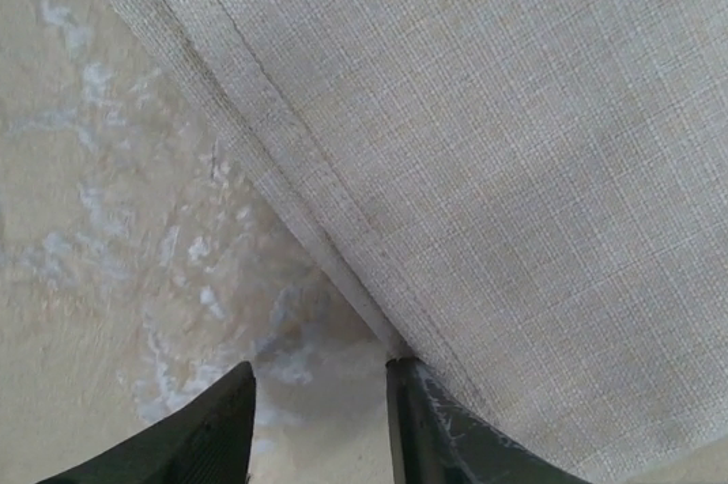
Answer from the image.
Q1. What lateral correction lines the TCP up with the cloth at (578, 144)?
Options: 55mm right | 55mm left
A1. 55mm right

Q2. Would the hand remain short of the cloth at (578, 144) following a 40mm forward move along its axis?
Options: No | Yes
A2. No

